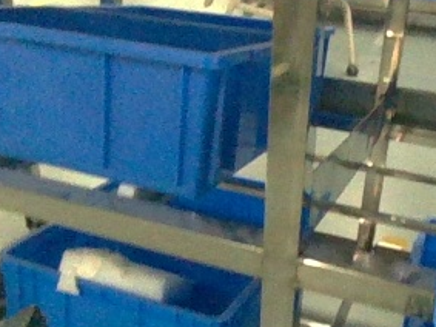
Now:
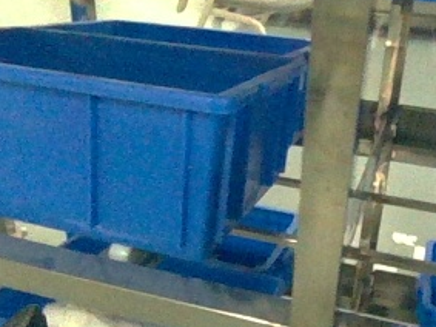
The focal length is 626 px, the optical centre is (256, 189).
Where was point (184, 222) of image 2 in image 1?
[180, 164]
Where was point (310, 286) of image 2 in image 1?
[279, 212]
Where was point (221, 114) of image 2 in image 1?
[212, 69]
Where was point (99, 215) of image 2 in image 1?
[110, 156]
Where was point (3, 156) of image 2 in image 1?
[32, 107]
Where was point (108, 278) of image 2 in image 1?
[116, 209]
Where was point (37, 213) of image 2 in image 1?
[59, 155]
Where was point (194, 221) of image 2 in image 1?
[190, 163]
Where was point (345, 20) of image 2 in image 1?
out of view
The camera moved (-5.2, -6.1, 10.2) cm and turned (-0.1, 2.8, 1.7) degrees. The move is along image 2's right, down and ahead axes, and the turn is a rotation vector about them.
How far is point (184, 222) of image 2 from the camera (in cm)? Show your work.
Match in image 1: (180, 164)
Lens distortion: small
With the camera's turn undone = (180, 164) rotated by (0.1, -2.8, -1.7) degrees = (148, 165)
Disparity in y = 165 - 222 = -57 px
Pixels from centre = 165 - 189 = -24 px
Depth = (focal length × move down - pixels from centre × move ahead) / disparity = (626 × (-6.1) - (-24) × 10.2) / (-57) = (-3818.6 - (-244.8)) / (-57) = -3573.8 / (-57) = 62.7 cm
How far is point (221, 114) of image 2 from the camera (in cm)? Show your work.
Match in image 1: (212, 69)
Lens distortion: small
With the camera's turn undone = (212, 69) rotated by (0.1, -2.8, -1.7) degrees = (178, 69)
Disparity in y = 69 - 114 = -45 px
Pixels from centre = 69 - 189 = -120 px
Depth = (focal length × move down - pixels from centre × move ahead) / disparity = (626 × (-6.1) - (-120) × 10.2) / (-45) = (-3818.6 - (-1224)) / (-45) = -2594.6 / (-45) = 57.7 cm
